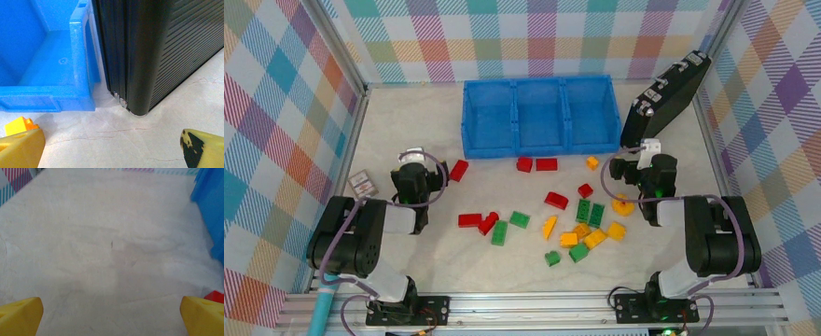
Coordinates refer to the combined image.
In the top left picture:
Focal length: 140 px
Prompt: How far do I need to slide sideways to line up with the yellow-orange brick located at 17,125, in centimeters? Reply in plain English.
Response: Measured sideways from the fingers, the position of the yellow-orange brick located at 17,125 is 10.2 cm left.

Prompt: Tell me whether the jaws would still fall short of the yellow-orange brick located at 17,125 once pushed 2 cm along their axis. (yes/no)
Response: yes

